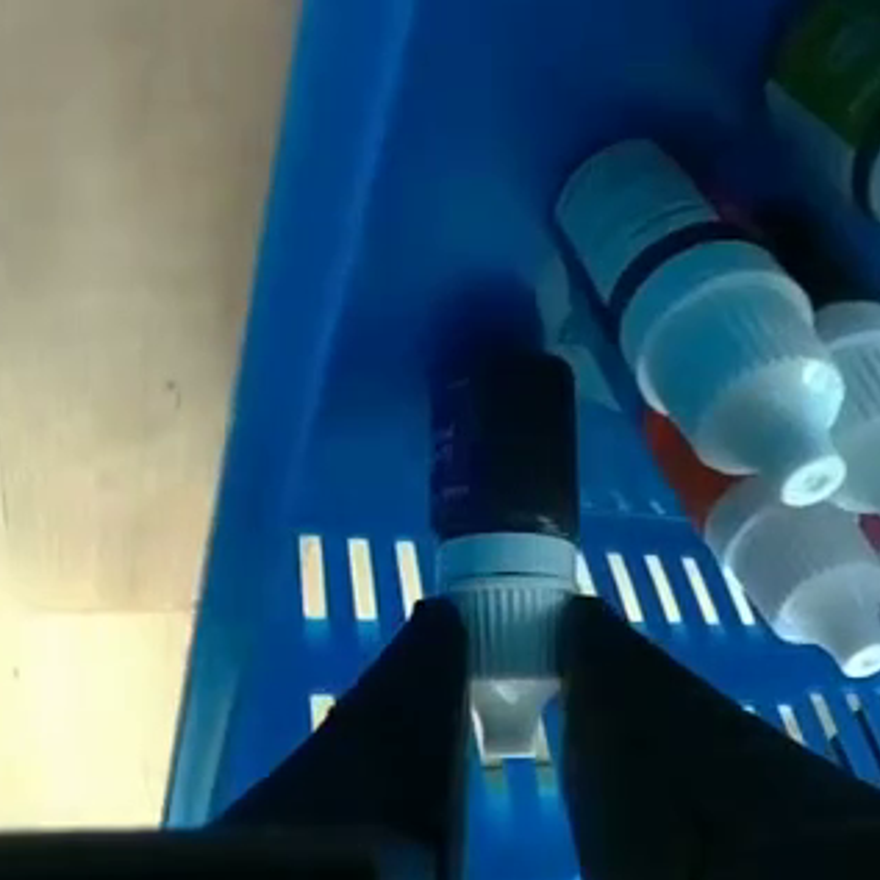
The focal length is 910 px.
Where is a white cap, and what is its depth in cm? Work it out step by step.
Pixel: (795, 553)
Opposite edges: (760, 613), (862, 536)
Span in the image = sqrt((862 - 760)^2 + (613 - 536)^2) = 128 px
True span ≈ 1.4 cm
Distance from the camera = focal length * true span / span in the image = 910 * 1.4 / 128 = 10.0 cm
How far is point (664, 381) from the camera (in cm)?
8.4
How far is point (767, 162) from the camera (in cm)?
10.8
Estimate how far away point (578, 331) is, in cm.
12.1
